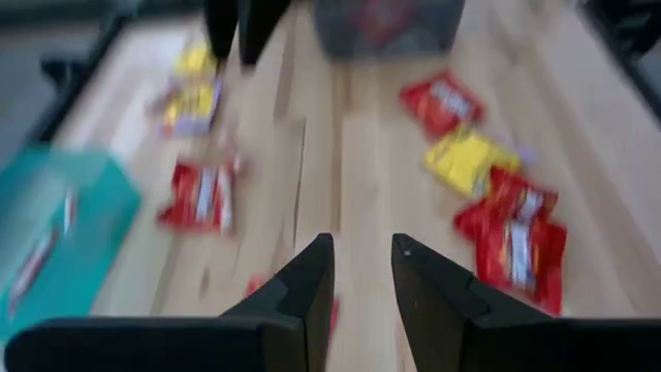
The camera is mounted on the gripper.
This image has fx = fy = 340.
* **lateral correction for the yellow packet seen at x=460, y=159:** Right.
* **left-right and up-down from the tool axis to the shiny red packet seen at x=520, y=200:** Right by 0.148m and down by 0.051m.
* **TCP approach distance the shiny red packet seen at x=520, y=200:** 0.167m.
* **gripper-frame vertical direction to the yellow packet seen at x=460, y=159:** Down.
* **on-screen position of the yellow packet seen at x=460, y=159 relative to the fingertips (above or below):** Above.
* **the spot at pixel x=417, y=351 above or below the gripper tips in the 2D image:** Below.
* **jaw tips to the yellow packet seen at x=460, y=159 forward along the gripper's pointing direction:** 0.219m.
